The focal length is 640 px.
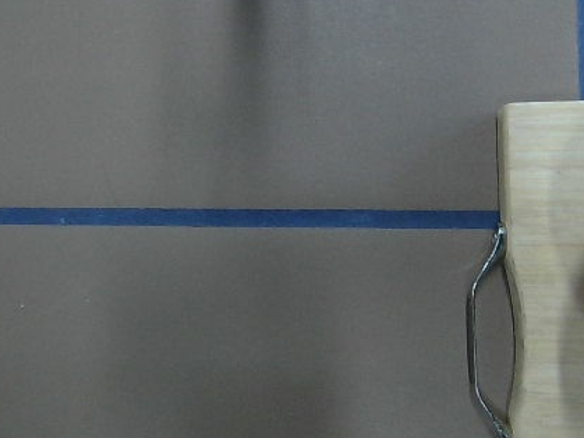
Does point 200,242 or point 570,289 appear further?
point 200,242

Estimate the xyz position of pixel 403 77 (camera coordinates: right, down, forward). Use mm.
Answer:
(61, -78, 352)

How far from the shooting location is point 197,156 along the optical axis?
0.359 m

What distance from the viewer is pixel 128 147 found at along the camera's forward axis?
14.25 inches

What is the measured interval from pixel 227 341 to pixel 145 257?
6.5 cm

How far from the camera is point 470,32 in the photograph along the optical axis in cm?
35.1

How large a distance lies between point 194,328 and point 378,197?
12.3 cm

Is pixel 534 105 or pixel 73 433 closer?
pixel 534 105

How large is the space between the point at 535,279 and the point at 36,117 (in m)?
0.286

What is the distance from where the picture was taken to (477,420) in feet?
1.123

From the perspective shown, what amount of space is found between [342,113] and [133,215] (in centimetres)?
13.0

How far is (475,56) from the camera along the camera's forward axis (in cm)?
35.0

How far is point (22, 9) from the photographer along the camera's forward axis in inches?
14.57

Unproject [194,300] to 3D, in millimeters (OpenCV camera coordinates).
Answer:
(-54, 45, 356)

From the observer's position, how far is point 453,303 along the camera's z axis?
13.61 inches

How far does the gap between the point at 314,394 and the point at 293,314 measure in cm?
4.3

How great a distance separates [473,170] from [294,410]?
0.159m

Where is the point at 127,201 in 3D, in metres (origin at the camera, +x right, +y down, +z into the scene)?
(-0.093, -0.010, 0.361)

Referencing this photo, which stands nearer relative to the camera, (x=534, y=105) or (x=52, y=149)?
(x=534, y=105)

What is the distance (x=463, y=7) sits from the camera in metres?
0.351

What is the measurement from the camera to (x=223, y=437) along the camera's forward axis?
0.352 m
